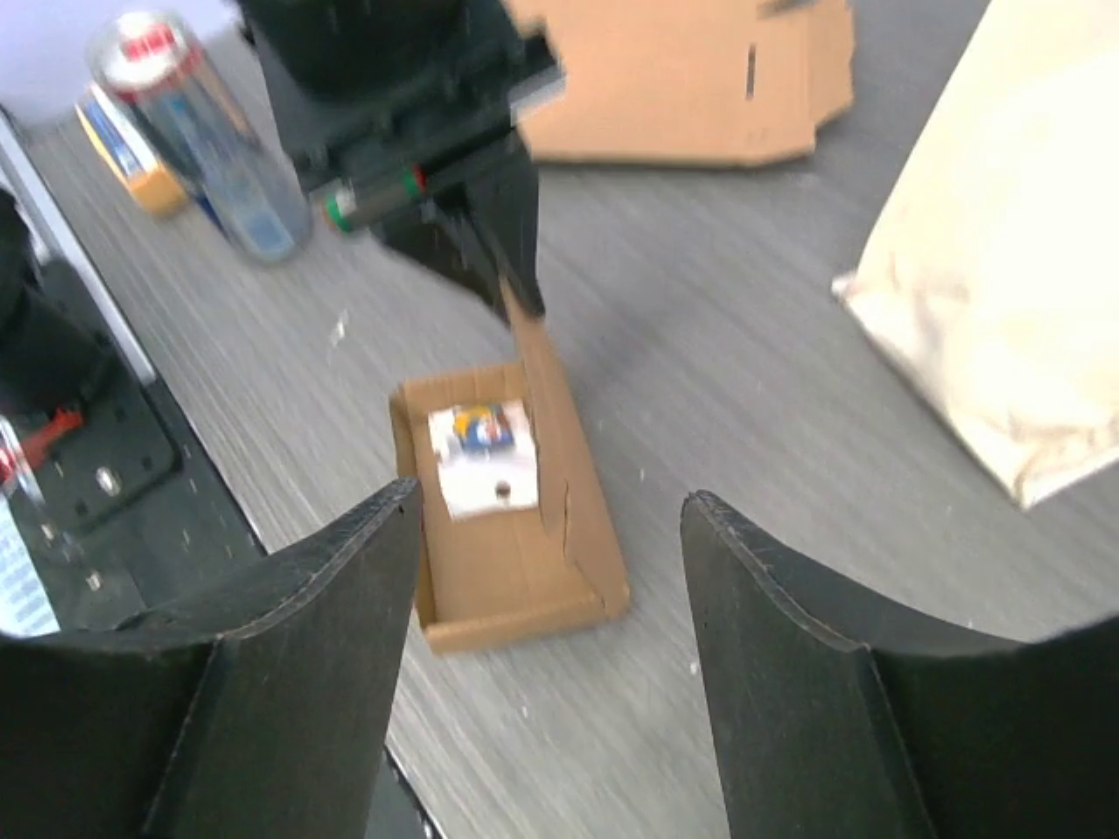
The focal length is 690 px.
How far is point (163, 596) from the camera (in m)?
0.343
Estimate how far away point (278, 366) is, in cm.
39.8
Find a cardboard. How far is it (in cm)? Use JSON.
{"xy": [724, 83], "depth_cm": 44.5}
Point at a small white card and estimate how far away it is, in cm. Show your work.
Position in the image: (483, 444)
Edge pixels: (477, 406), (493, 510)
Size in the image = √((493 − 477)² + (510 − 406)²) = 105 px
True size ≈ 5.5 cm
Distance = focal length × true size / size in the image = 690 × 5.5 / 105 = 36.1 cm
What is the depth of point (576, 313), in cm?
38.9
